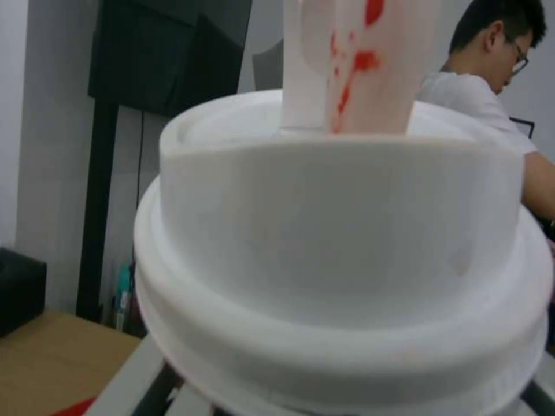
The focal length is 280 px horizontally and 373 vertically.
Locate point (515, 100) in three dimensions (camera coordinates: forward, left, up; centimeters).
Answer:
(229.9, -197.0, 66.5)

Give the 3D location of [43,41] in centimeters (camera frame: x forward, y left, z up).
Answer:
(64.1, 53.5, 28.5)

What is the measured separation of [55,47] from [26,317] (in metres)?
0.472

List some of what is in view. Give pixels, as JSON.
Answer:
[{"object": "white straw", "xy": [352, 63]}]

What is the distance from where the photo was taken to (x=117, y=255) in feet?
3.198

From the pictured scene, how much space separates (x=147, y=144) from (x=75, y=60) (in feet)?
1.040

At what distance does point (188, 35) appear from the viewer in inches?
33.46

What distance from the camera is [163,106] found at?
814 mm

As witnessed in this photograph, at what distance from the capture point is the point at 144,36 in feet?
2.193

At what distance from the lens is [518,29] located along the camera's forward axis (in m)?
0.785

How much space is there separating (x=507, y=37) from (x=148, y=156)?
116.8 cm

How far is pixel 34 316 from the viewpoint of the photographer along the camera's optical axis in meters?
0.623

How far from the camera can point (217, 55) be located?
3.549 ft

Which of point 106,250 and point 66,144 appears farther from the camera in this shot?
point 106,250

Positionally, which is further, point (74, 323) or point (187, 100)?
point (187, 100)

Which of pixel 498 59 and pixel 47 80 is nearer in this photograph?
pixel 47 80

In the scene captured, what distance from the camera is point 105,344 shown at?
0.593 metres

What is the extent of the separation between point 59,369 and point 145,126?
64.2cm
